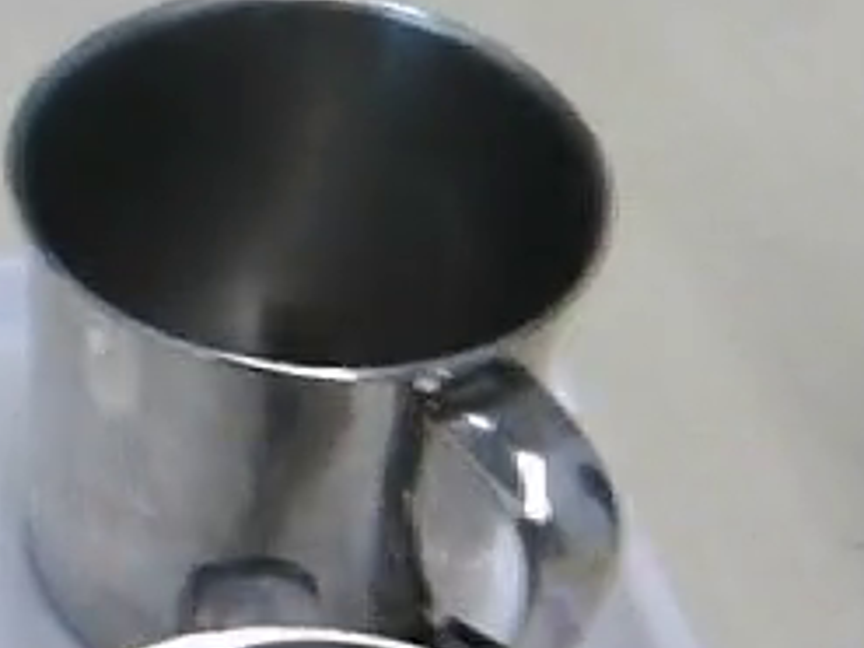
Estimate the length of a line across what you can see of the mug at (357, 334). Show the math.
Real size: about 7.2 cm
Edge pixels: (33, 342), (550, 330)
Size in the image = sqrt((550 - 33)^2 + (342 - 330)^2) = 517 px
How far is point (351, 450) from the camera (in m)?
0.225
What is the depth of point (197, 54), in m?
0.267
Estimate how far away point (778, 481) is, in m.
0.315
